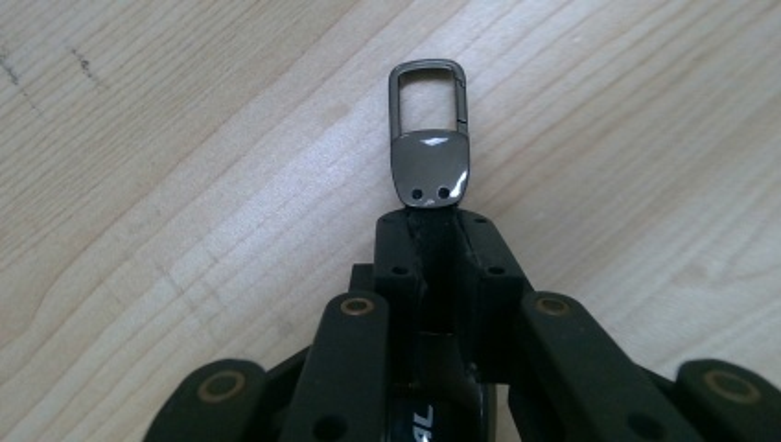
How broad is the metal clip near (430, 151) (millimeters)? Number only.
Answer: 18
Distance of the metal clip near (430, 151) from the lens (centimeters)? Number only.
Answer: 9.1
